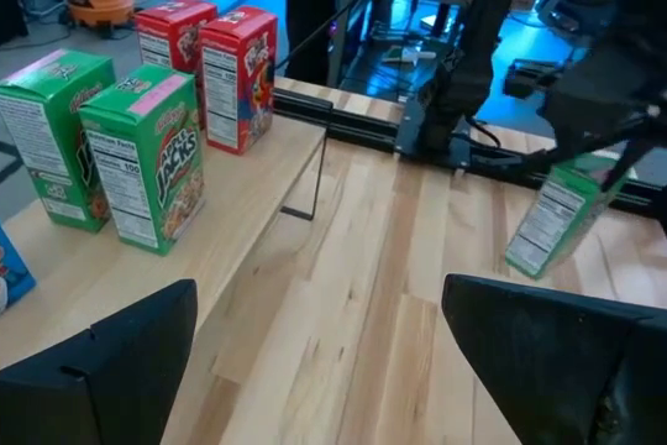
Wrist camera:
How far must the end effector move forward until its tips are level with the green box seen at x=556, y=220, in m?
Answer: 0.273 metres.
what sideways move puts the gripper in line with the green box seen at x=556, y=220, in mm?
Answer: Right by 260 millimetres.
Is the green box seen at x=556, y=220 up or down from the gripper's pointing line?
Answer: Down.
